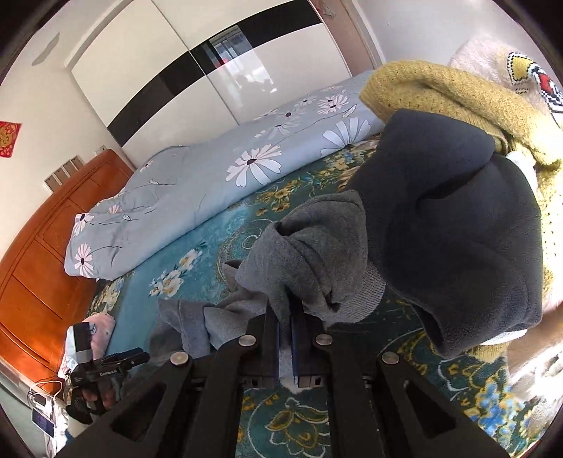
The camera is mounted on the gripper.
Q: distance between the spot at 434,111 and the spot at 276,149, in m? ~0.494 m
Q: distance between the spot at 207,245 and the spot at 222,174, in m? ~0.261 m
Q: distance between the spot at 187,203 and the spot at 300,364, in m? ~0.710 m
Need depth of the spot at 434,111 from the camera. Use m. It's about 0.137 m away.
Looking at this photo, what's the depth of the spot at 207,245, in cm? Roughly 53.6 cm from the viewpoint.
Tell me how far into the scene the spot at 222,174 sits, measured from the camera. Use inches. Maybe 26.1 in.
